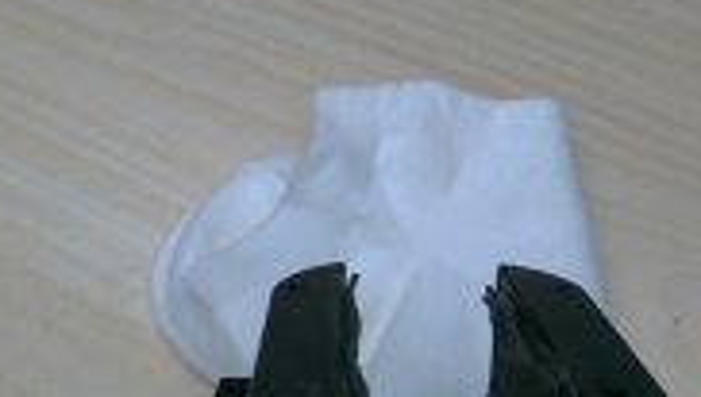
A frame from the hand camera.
Could you estimate how far the surface at (x=683, y=40) is from the camera (centimeters)? Reply in plain English.
Answer: The surface at (x=683, y=40) sits about 24.4 centimeters away.
Next, the distance between the surface at (x=13, y=348) and the surface at (x=186, y=375). (Unit: centimeters) Reply in plain English.
Answer: Straight line: 3.9 centimeters.
For the surface at (x=579, y=144) and the surface at (x=186, y=375), which is farther from the camera? Reply in plain English.
Answer: The surface at (x=579, y=144) is more distant.
Depth estimate for the surface at (x=132, y=248), please. (Unit: centimeters) Reply in plain English.
Answer: It's about 19.7 centimeters away.
Depth reading at the surface at (x=32, y=395) (centimeters)? Reply in plain English.
Answer: I'd estimate 17.3 centimeters.
